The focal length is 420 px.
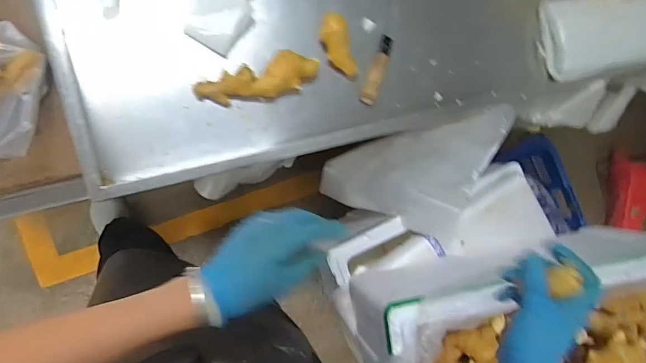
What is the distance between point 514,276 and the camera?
0.450 meters

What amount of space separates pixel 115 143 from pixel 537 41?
2.318ft

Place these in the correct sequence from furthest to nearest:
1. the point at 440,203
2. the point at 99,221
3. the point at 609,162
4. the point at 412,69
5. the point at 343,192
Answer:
1. the point at 609,162
2. the point at 99,221
3. the point at 343,192
4. the point at 440,203
5. the point at 412,69

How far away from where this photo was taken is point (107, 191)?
22.08 inches

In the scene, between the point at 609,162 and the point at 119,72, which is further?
the point at 609,162

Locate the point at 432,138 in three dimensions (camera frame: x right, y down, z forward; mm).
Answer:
(193, -76, 734)

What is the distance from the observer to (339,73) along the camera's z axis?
64.1 centimetres

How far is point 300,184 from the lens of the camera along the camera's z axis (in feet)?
4.445

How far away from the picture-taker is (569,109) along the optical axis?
1027mm

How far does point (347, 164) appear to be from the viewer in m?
0.822

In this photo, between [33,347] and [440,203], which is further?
[440,203]

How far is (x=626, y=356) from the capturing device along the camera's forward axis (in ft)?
2.090

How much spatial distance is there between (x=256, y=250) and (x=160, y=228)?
0.983m

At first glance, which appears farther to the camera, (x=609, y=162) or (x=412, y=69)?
(x=609, y=162)

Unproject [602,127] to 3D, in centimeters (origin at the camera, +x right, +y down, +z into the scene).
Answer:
(71.5, -13.8, 107.7)

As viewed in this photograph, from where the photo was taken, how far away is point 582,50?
776 mm

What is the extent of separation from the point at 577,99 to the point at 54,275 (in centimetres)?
154.1

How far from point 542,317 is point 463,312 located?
0.434 feet

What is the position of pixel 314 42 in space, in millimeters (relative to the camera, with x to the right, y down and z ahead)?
(-13, -212, 636)

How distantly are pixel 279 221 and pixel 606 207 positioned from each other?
181.5cm

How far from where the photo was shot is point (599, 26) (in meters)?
0.755

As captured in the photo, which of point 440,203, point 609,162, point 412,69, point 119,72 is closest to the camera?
point 119,72

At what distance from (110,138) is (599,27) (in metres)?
0.841
